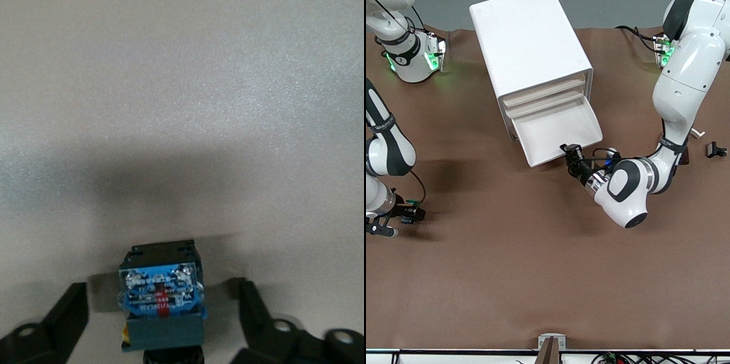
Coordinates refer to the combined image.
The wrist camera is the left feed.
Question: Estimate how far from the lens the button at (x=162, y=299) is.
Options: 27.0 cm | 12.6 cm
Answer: 12.6 cm

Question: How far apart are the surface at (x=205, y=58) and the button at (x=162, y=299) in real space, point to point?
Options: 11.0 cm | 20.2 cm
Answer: 11.0 cm

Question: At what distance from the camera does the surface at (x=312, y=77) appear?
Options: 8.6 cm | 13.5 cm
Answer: 13.5 cm

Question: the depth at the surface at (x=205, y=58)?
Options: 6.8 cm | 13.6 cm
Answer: 13.6 cm

